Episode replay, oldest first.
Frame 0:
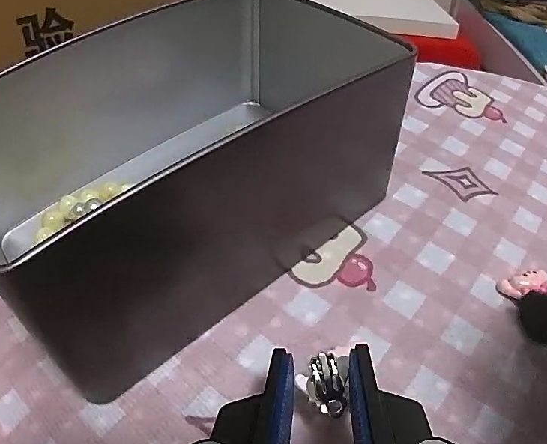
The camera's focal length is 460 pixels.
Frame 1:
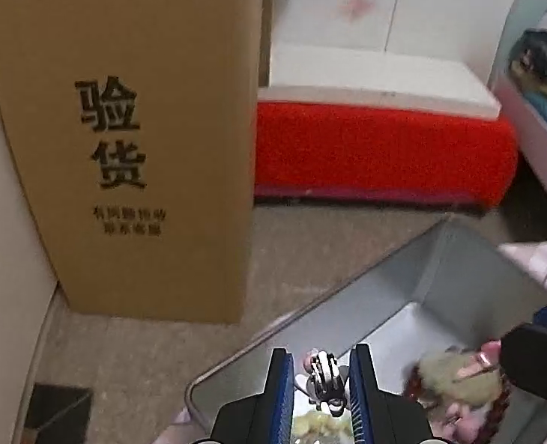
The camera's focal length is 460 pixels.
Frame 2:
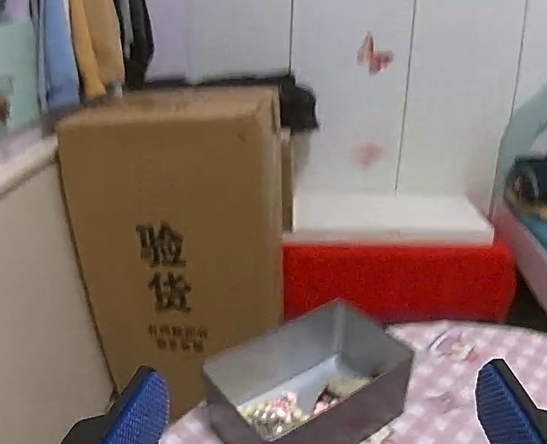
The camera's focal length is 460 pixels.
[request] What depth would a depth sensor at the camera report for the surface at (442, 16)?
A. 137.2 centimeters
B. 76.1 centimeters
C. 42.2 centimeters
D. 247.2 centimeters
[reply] A
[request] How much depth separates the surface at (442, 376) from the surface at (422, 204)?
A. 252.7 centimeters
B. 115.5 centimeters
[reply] B
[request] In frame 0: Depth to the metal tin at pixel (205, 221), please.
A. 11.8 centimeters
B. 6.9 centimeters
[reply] A
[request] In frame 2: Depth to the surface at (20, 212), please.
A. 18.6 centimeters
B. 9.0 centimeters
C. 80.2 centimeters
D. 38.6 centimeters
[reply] C
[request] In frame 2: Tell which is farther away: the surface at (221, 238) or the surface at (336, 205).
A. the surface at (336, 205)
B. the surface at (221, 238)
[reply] A
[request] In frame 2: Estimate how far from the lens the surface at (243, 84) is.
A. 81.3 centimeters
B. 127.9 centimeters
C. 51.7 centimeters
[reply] B
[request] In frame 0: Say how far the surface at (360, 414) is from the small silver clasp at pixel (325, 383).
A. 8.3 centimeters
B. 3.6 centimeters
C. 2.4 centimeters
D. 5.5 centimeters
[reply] B
